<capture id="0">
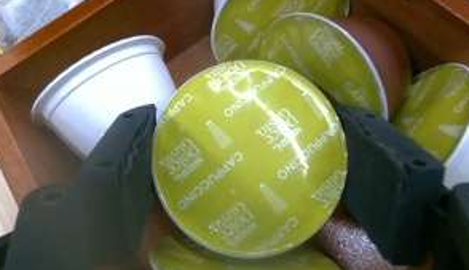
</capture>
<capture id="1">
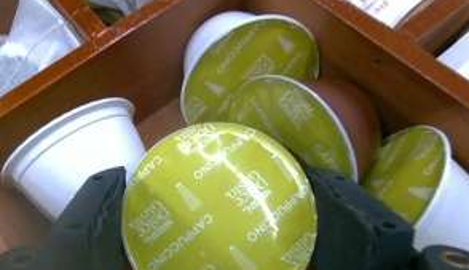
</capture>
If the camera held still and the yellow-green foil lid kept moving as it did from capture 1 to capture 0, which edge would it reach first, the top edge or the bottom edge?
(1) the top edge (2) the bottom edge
(1)
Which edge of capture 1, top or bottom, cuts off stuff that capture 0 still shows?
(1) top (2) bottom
(2)
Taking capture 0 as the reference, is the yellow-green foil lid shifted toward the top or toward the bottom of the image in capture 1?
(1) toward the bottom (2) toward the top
(1)
